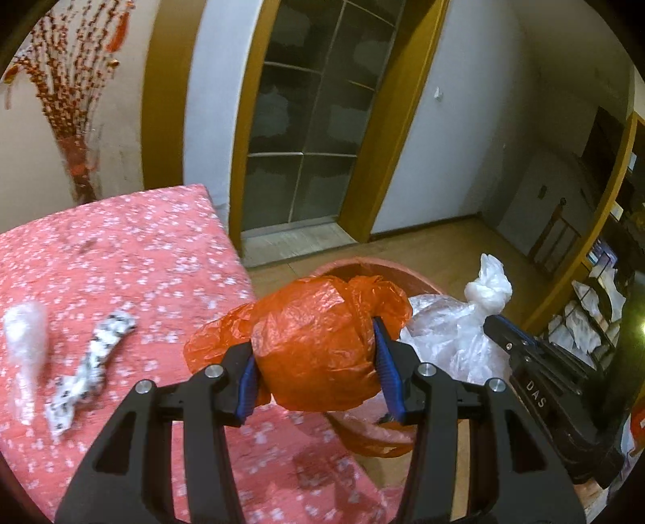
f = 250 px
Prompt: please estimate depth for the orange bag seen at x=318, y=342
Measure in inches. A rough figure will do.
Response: 4 inches

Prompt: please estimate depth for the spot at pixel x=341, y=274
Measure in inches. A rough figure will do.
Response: 15 inches

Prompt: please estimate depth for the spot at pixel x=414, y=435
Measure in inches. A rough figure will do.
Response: 8 inches

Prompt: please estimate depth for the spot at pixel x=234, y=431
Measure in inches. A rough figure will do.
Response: 6 inches

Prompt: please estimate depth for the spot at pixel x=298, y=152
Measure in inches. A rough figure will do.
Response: 54 inches

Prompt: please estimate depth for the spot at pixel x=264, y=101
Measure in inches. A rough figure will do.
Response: 41 inches

